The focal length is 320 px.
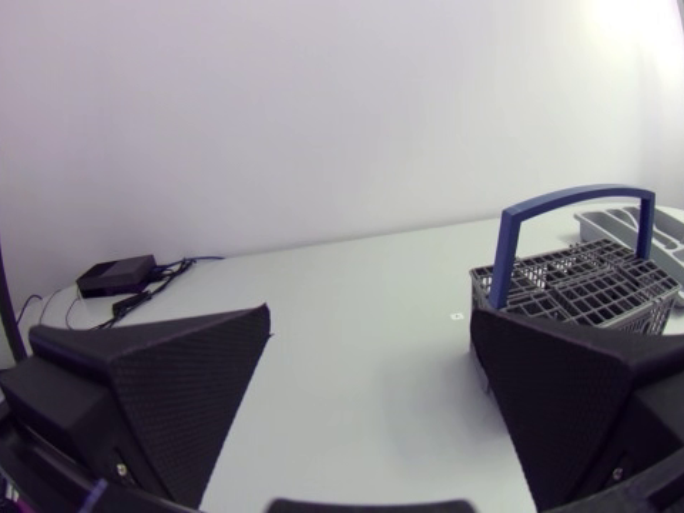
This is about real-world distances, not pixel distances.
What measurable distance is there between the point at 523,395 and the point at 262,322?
8.0cm

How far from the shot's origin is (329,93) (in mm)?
663

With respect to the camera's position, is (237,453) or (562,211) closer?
(237,453)

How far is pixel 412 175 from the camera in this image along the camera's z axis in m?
0.749

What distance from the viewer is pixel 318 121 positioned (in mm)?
690

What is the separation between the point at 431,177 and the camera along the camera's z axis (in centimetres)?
75.2

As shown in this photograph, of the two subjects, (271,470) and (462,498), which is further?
(271,470)

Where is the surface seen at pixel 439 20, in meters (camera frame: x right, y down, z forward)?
(0.221, -0.555, 0.588)

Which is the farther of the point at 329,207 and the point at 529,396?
the point at 329,207

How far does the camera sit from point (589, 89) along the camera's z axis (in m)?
0.639

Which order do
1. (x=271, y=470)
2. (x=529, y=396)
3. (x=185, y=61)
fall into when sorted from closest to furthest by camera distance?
(x=529, y=396) → (x=271, y=470) → (x=185, y=61)

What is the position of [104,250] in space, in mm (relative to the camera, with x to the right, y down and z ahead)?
(-735, -4, 802)

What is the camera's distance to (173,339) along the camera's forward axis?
0.200 ft

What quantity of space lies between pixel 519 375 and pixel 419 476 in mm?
242

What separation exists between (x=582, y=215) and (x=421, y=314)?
0.454 metres

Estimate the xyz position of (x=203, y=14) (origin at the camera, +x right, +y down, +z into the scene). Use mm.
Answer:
(-352, -565, 562)

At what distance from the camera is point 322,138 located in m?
0.707

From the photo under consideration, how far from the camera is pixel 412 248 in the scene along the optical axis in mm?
699

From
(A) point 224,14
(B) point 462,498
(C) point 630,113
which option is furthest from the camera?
(C) point 630,113

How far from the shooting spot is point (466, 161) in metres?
0.736

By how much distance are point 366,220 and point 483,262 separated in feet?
1.038

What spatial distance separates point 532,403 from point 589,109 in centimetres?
101.1

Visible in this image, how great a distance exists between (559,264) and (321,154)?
0.567 meters
